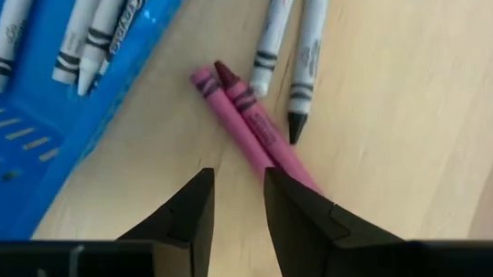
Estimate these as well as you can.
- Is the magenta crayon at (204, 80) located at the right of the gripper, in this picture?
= No
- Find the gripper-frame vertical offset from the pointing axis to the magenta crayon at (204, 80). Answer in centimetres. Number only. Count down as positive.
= -3.2
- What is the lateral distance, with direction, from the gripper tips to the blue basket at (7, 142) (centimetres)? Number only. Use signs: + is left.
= 8.2
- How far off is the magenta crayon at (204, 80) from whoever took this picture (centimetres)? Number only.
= 11.8
